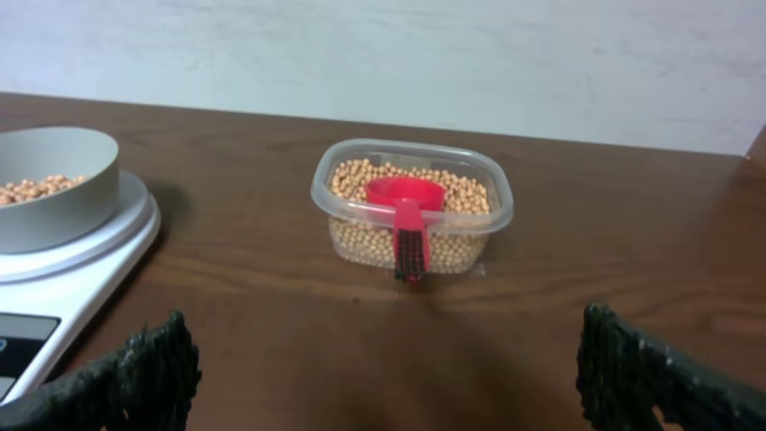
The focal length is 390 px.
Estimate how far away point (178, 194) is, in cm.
40.9
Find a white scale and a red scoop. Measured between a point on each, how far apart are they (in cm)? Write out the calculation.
White scale: pixel (60, 280), depth ≈ 26.9 cm
Red scoop: pixel (395, 187), depth ≈ 33.4 cm
Gap across the image ≈ 24.7 cm
Depth gap = 33.4 − 26.9 = 6.5 cm
Distance = √(gap across the image² + depth gap²) = √(24.7² + 6.5²) = 25.5 cm
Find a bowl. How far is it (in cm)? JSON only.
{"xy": [70, 151], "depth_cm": 31.9}
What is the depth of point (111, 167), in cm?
28.4
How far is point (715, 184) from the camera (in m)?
0.509
